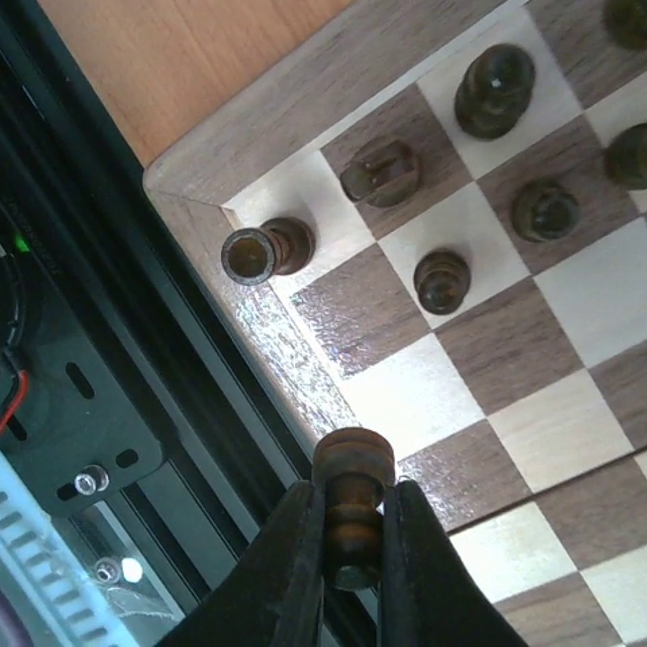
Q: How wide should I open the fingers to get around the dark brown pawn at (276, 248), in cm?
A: 1.1 cm
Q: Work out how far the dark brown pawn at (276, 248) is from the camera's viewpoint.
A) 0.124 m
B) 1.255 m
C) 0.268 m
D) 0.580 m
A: A)
